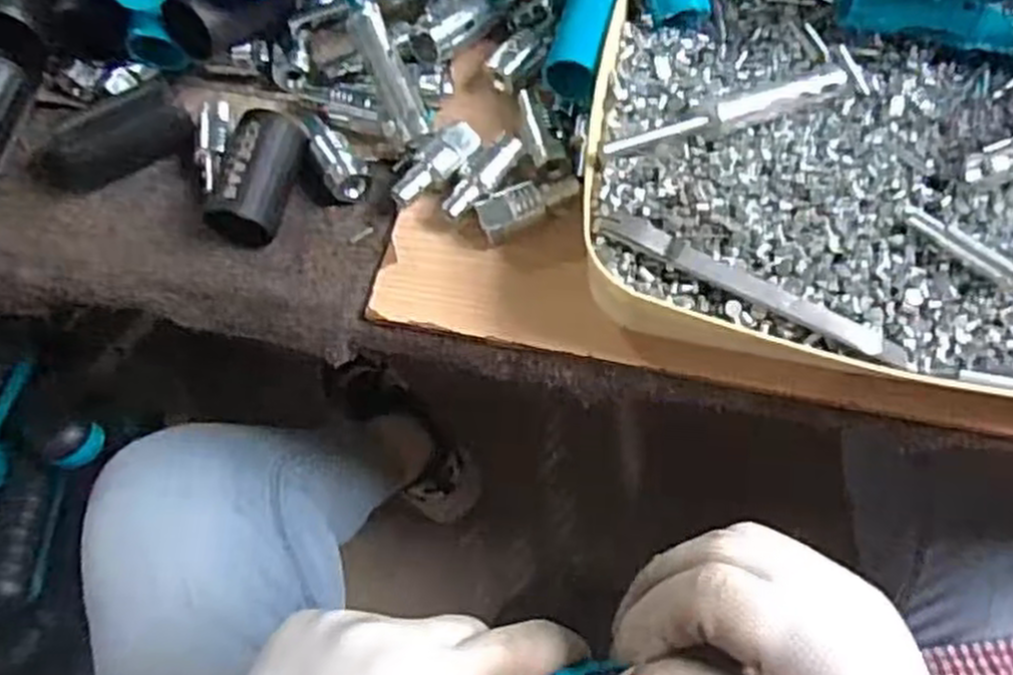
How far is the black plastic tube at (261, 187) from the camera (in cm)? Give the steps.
Opposite edges: (282, 112), (232, 243)
True size: about 7.0 cm
Apparent size = sqrt((282 - 232)^2 + (243 - 112)^2) = 140 px
Focal length: about 800 px
Distance from the camera = focal length * true size / apparent size = 800 * 7.0 / 140 = 40.0 cm
